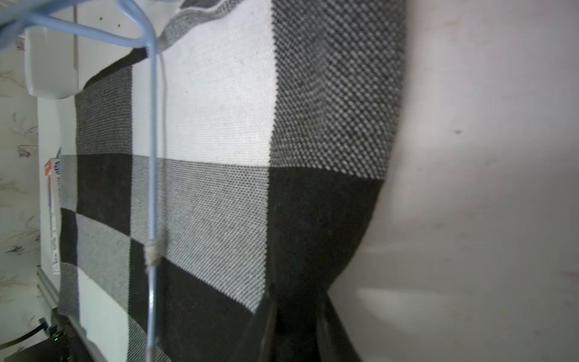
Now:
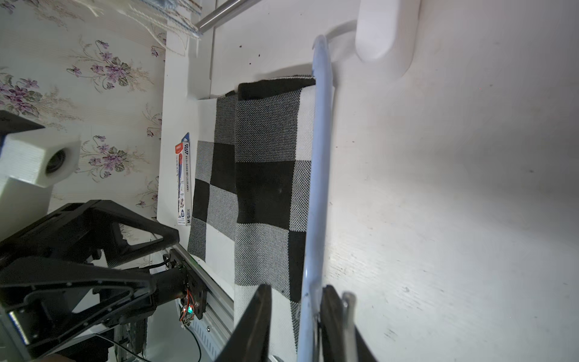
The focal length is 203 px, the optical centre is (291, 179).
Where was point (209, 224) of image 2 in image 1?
[80, 269]
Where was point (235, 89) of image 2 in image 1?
[95, 78]
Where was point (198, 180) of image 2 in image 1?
[63, 209]
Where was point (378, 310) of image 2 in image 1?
out of view
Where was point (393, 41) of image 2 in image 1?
out of view
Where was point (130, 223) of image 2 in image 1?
moved
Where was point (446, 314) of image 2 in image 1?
out of view
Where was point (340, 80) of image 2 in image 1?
hidden
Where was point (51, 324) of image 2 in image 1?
out of view
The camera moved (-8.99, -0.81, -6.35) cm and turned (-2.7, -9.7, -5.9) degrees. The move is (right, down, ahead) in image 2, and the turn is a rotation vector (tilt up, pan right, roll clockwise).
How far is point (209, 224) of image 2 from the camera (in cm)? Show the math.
Match in image 1: (80, 269)
Lens distortion: small, but non-square pixels can throw off triangulation
Depth by eye: about 39.3 cm
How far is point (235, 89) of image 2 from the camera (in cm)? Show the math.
Match in image 1: (95, 78)
Lens distortion: small, but non-square pixels can throw off triangulation
Depth by eye: about 34.6 cm
